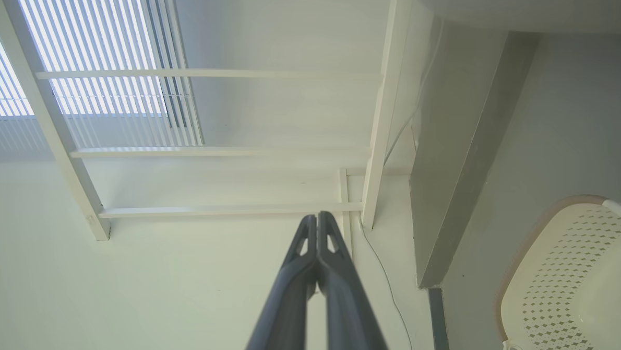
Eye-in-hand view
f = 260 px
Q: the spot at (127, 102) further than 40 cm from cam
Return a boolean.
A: true
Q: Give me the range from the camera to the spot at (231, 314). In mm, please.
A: 790 mm
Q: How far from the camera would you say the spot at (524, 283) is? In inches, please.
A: 16.1 in
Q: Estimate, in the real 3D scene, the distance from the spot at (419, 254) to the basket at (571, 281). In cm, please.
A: 49.2 cm
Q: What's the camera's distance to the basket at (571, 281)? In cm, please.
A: 40.2 cm
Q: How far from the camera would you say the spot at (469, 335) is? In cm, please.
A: 70.9 cm
